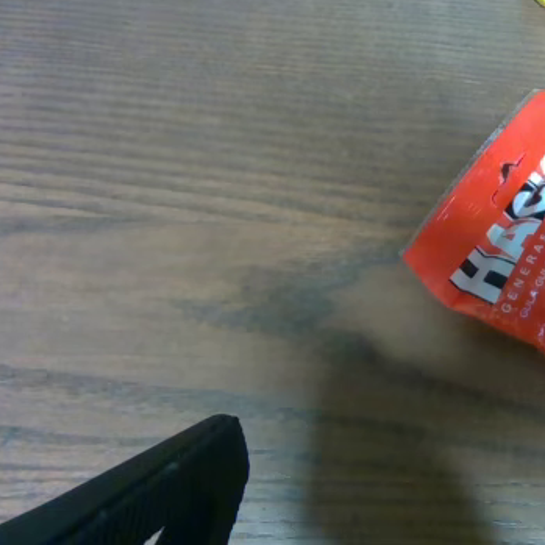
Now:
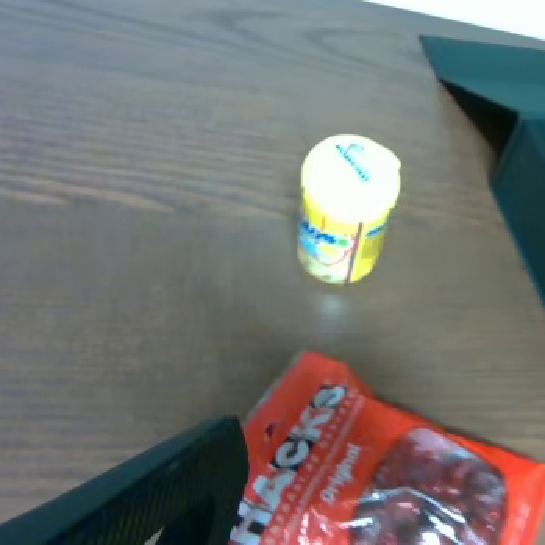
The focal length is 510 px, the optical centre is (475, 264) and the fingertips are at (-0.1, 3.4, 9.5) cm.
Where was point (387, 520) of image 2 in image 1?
out of view
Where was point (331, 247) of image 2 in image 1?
out of view
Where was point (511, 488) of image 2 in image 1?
out of view
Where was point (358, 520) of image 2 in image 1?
out of view
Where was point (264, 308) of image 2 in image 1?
[485, 42]
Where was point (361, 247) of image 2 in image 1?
out of view
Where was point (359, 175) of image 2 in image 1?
out of view
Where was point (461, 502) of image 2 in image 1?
out of view
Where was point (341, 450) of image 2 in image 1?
out of view
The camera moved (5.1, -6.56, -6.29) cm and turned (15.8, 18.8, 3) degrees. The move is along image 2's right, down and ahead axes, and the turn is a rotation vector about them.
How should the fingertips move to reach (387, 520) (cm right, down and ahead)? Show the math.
In image 1: out of view, so can't triangulate
Depth by eye ~ 24.5 cm
Right of the camera = (x - centre x) * depth / focal length = (387 - 475) * 24.5 / 510 = -4.2 cm
Down from the camera = (y - centre y) * depth / focal length = (520 - 264) * 24.5 / 510 = 12.3 cm
Offset = (right, down, depth) - fingertips = (-4.2, 12.3, 24.5) - (-0.1, 3.4, 9.5) = (-4.1, 8.9, 15.0) cm
Between the fingers? no
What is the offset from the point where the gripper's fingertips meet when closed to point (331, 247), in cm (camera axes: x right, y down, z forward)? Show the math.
In image 1: out of view, so can't triangulate
Depth by eye ~ 31.3 cm
Right of the camera = (x - centre x) * depth / focal length = (331 - 475) * 31.3 / 510 = -8.8 cm
Down from the camera = (y - centre y) * depth / focal length = (247 - 264) * 31.3 / 510 = -1.0 cm
Offset = (right, down, depth) - fingertips = (-8.8, -1.0, 31.3) - (-0.1, 3.4, 9.5) = (-8.7, -4.4, 21.8) cm
Between the fingers? no
